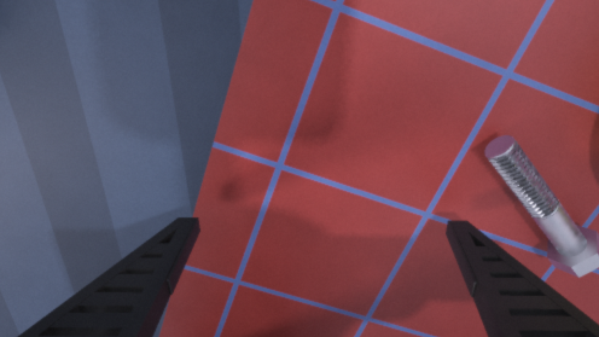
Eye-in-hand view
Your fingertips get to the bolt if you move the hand 6 cm right, 1 cm up and 0 cm back.
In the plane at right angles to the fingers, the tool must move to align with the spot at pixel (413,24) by 2 cm right and 5 cm up.
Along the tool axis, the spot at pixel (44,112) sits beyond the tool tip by 1 cm.
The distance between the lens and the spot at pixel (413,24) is 9 cm.
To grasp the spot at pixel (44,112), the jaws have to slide left.
